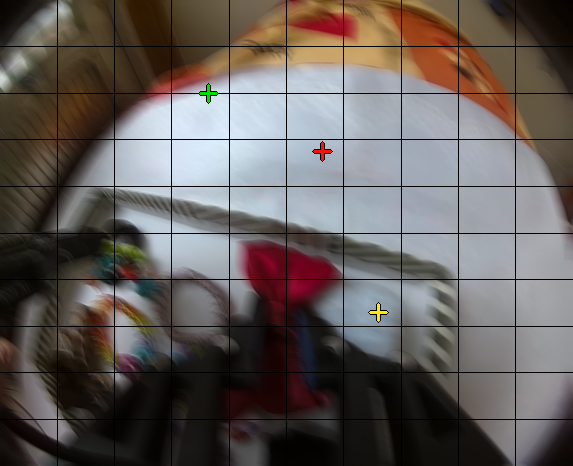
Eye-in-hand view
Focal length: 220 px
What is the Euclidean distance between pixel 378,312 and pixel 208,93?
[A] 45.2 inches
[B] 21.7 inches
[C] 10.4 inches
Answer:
C
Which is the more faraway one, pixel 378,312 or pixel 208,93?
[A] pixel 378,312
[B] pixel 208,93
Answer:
B
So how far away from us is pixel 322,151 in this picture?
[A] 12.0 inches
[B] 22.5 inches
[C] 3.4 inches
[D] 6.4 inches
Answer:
D
